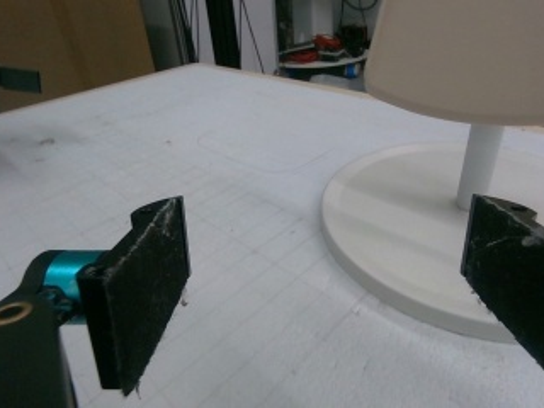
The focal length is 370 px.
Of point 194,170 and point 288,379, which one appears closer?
point 288,379

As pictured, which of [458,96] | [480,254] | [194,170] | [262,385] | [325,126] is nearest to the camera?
[480,254]

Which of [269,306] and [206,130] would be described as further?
[206,130]

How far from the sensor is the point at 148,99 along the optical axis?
1.859ft

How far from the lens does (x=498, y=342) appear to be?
0.17 meters

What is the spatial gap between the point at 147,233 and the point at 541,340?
0.08 metres

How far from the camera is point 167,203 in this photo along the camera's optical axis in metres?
0.09

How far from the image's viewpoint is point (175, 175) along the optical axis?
0.35 meters

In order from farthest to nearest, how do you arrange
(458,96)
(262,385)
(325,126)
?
1. (325,126)
2. (458,96)
3. (262,385)

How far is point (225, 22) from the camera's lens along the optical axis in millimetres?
1414

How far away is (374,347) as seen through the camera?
180mm

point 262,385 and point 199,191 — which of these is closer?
point 262,385

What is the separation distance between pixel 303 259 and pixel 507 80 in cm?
15.5

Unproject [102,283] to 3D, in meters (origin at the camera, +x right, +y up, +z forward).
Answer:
(-0.028, -0.013, 0.063)

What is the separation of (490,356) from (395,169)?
0.526 ft

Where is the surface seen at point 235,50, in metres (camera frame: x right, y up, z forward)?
(-0.144, 0.611, 1.470)

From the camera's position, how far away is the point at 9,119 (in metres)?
0.54

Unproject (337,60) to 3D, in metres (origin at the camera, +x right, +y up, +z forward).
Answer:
(0.504, 1.102, 2.810)

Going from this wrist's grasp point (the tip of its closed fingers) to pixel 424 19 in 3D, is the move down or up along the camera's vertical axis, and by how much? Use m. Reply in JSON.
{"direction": "up", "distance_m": 0.116}

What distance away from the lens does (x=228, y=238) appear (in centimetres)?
26.3

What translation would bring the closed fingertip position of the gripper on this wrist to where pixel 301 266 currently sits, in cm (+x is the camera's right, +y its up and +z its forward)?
(0.5, -3.1, 12.0)

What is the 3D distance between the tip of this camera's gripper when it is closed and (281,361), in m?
0.10

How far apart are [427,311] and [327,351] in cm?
5.6

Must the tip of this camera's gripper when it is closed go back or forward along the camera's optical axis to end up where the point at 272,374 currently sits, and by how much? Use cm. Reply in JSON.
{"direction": "forward", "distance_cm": 6.1}

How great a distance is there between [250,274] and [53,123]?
425 millimetres

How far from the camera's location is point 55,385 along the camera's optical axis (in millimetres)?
46

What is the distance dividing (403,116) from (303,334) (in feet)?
1.06
